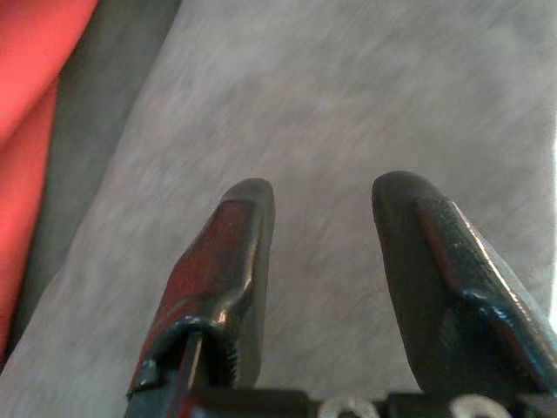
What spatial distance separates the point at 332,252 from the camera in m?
0.156

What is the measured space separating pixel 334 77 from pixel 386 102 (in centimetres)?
3.1

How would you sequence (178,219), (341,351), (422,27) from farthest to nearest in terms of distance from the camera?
(422,27)
(178,219)
(341,351)

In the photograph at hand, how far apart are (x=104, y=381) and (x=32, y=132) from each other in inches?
6.81

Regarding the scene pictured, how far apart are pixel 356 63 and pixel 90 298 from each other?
0.182 meters

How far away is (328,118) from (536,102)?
0.131 meters

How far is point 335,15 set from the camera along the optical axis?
205 mm

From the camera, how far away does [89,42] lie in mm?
263

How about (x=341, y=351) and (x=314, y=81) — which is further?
(x=314, y=81)

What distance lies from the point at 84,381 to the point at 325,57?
0.651 feet

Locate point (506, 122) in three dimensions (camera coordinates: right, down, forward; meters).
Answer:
(0.133, -0.046, 0.203)

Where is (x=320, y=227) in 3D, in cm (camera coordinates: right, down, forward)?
(2.0, 1.1, 16.1)

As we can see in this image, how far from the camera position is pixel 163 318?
61mm

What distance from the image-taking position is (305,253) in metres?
0.155

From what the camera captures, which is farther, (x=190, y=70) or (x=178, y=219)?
(x=190, y=70)

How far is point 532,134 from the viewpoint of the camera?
203 mm

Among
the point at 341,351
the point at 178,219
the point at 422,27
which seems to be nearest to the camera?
the point at 341,351

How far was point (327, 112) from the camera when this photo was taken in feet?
0.606

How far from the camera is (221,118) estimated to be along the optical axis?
0.188 m

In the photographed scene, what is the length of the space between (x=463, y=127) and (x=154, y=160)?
0.170m

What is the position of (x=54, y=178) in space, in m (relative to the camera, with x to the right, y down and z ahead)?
(-0.152, -0.017, 0.240)

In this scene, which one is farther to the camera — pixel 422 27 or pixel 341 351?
pixel 422 27

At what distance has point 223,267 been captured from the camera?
60 millimetres
